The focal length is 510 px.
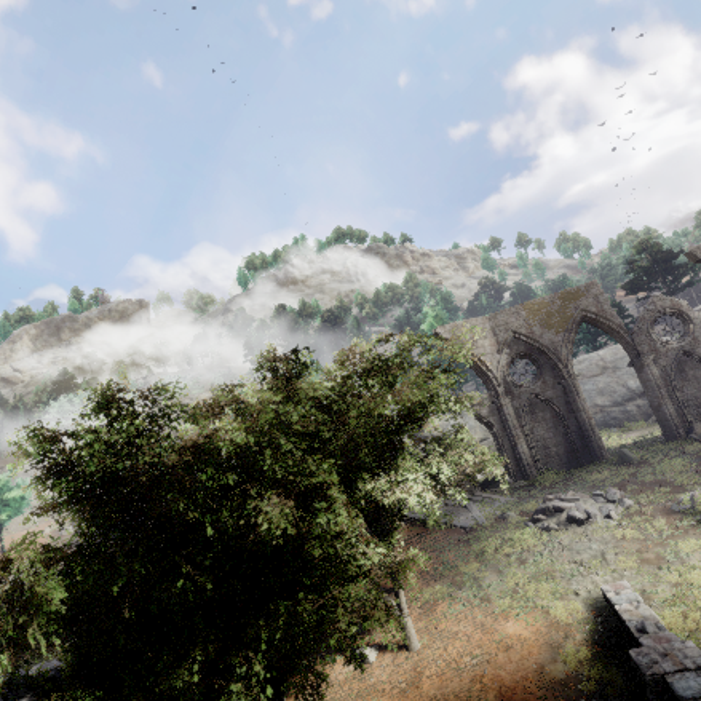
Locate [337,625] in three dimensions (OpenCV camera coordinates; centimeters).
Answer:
(-27, 442, 838)

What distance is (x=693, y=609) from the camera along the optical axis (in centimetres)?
1524

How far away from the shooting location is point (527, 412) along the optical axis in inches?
1231

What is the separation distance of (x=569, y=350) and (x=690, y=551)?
14815mm

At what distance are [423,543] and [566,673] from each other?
34.4ft

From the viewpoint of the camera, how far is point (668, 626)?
49.0 ft

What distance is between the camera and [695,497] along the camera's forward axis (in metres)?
21.1

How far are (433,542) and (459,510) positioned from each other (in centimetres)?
344

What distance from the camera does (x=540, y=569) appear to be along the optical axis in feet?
63.8

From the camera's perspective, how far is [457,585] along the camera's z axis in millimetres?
19899

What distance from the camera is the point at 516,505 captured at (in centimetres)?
2631

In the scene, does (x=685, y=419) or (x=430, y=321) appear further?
(x=430, y=321)

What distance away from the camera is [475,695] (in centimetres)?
1406

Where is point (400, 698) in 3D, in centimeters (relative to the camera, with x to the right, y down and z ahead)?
(123, 953, 1449)

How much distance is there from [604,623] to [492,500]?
39.3ft

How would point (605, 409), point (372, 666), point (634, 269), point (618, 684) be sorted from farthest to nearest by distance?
1. point (634, 269)
2. point (605, 409)
3. point (372, 666)
4. point (618, 684)

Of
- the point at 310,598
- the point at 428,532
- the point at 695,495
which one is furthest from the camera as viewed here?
the point at 428,532

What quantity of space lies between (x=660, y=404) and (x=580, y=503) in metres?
10.8

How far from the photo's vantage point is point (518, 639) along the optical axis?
15.9 m

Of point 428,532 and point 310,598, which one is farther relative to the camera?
point 428,532

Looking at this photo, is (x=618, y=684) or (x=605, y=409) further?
(x=605, y=409)

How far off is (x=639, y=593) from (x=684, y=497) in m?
6.31

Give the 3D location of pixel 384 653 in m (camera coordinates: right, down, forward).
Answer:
(0.93, 9.62, 16.68)
